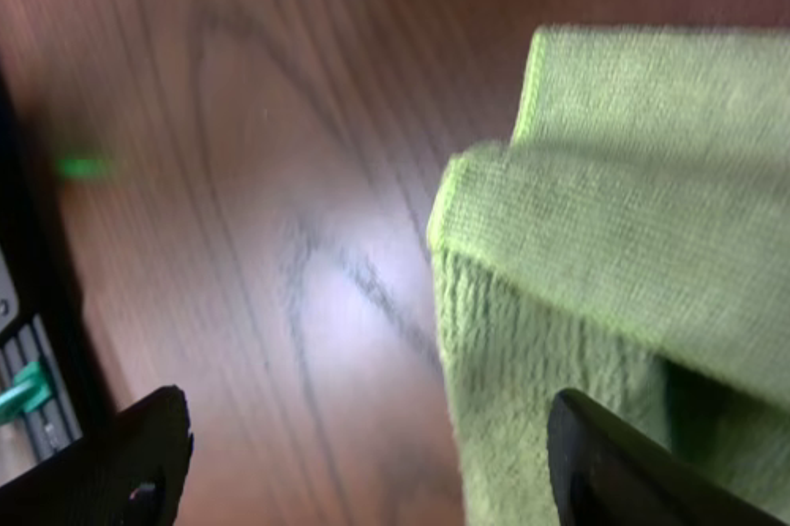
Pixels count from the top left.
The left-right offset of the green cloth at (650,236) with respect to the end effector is 57 mm to the right.
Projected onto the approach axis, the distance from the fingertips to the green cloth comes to 21 mm.
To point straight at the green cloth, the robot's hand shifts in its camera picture up.
